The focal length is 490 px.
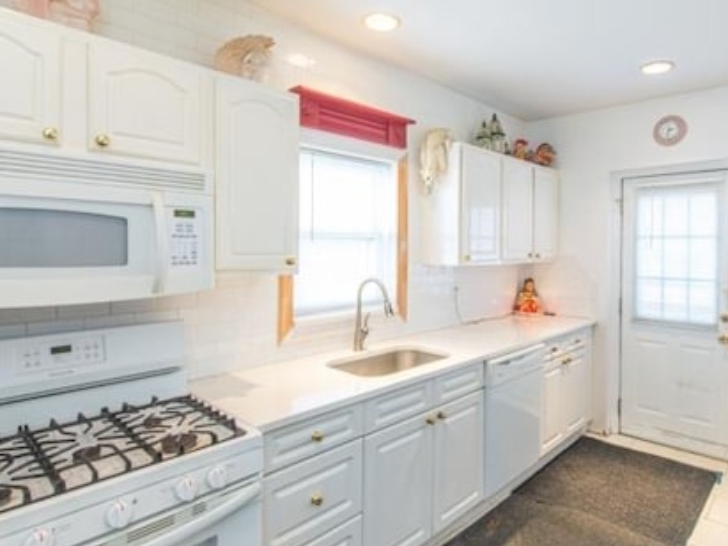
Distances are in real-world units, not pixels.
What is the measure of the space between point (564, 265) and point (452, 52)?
200cm

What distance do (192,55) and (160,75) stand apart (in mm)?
478

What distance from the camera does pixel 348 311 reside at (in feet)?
8.89

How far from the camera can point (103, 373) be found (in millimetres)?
1742

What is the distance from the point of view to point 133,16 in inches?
76.6

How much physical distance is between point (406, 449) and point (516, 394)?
895 mm

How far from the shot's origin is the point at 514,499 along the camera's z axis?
2760 millimetres

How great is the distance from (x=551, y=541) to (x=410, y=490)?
0.86m

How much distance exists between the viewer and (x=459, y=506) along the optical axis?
2367 millimetres

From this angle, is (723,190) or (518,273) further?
(518,273)

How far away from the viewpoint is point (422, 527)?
2.18m

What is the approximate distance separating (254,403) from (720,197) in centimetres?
321

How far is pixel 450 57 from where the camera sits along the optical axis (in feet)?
8.78

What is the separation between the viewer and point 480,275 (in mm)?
3530

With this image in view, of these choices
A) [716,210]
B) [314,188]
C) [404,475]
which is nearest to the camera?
[404,475]

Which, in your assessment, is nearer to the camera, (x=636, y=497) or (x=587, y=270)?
(x=636, y=497)

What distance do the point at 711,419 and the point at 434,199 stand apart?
2.43 metres

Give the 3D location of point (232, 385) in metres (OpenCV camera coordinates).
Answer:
(-0.51, 0.45, 2.06)

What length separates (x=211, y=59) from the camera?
7.03 ft

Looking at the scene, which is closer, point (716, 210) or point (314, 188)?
point (314, 188)

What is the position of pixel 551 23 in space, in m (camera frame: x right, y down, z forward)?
(0.91, -1.19, 2.21)

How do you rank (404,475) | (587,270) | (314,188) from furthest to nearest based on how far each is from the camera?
(587,270) > (314,188) > (404,475)

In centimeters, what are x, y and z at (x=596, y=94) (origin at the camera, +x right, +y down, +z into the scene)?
(163, -124, 318)
